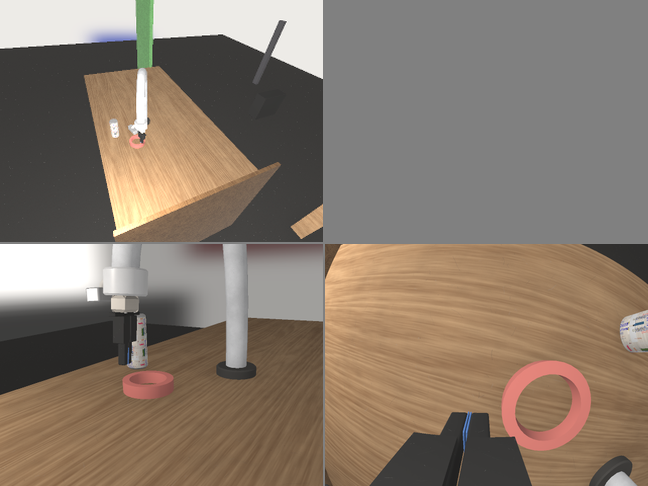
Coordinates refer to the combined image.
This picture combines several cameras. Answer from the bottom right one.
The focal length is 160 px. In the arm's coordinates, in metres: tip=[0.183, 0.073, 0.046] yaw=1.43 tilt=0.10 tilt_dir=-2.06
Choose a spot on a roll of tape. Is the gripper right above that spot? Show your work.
Roll of tape: pixel (567, 424)
Going straight down, the gripper lands at: (481, 396)
Offset right in the image ≈ 0.105 m
Offset up in the image ≈ -0.033 m
Image right, in the arm's axes = (cos(yaw), sin(yaw)) = (cos(1.43), sin(1.43)) = (0.140, 0.990)
Image up, in the arm's axes = (-sin(yaw), cos(yaw)) = (-0.990, 0.140)
Move = offset right × image right + offset up × image up = 0.105 × (0.140, 0.990) + (-0.033) × (-0.990, 0.140) = (0.047, 0.099) m
Goal = tip + move = (0.183, 0.073) + (0.047, 0.099) = (0.230, 0.172) m
Distance to move = √(0.047² + 0.099²) = 0.110 m
Lined up (within 0.02 m)? 0.110 ≥ 0.02, so no
